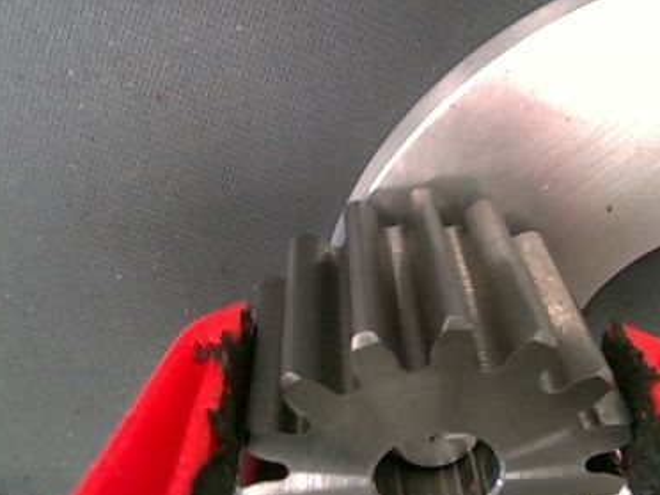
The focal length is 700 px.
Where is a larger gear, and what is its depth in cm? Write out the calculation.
Position in the image: (433, 405)
Edge pixels: (254, 379), (619, 402)
Span in the image = sqrt((619 - 254)^2 + (402 - 379)^2) = 366 px
Physical span: about 4.4 cm
Depth = focal length * physical span / span in the image = 700 * 4.4 / 366 = 8.4 cm
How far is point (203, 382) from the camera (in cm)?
7.8
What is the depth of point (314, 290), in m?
0.089
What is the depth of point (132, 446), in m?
0.067
